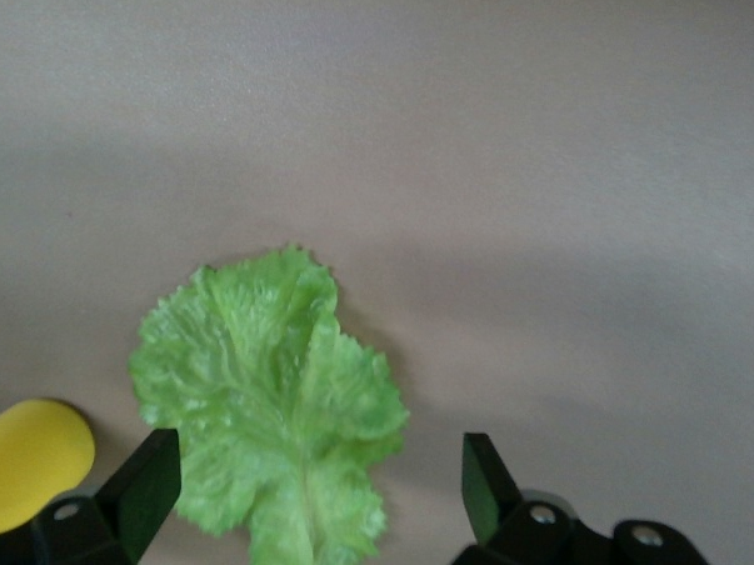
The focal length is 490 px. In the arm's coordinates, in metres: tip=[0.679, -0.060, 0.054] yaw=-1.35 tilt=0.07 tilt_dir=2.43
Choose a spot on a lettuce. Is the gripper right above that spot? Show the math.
Lettuce: at (283, 409)
Going straight down, the gripper lands at: (334, 400)
Offset right in the picture ≈ -0.022 m
Offset up in the picture ≈ -0.006 m
Picture right, in the arm's axes = (cos(yaw), sin(yaw)) = (cos(-1.35), sin(-1.35)) = (0.219, -0.976)
Picture up, in the arm's axes = (-sin(yaw), cos(yaw)) = (0.976, 0.219)
Move = offset right · picture right + offset up · picture up = -0.022 · (0.219, -0.976) + (-0.006) · (0.976, 0.219) = (-0.011, 0.020) m
New position = tip + move = (0.679, -0.060) + (-0.011, 0.020) = (0.668, -0.040) m
Distance to move = √((-0.011)² + 0.020²) = 0.023 m
Lined up (within 0.02 m)? 0.023 ≥ 0.02, so no
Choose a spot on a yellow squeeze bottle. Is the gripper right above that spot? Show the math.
Yellow squeeze bottle: at (33, 453)
Going straight down, the gripper lands at: (334, 400)
Offset right in the picture ≈ -0.122 m
Offset up in the picture ≈ -0.020 m
Picture right, in the arm's axes = (cos(yaw), sin(yaw)) = (cos(-1.35), sin(-1.35)) = (0.219, -0.976)
Picture up, in the arm's axes = (-sin(yaw), cos(yaw)) = (0.976, 0.219)
Move = offset right · picture right + offset up · picture up = -0.122 · (0.219, -0.976) + (-0.020) · (0.976, 0.219) = (-0.046, 0.115) m
New position = tip + move = (0.679, -0.060) + (-0.046, 0.115) = (0.633, 0.055) m
Distance to move = √((-0.046)² + 0.115²) = 0.124 m
Lined up (within 0.02 m)? 0.124 ≥ 0.02, so no
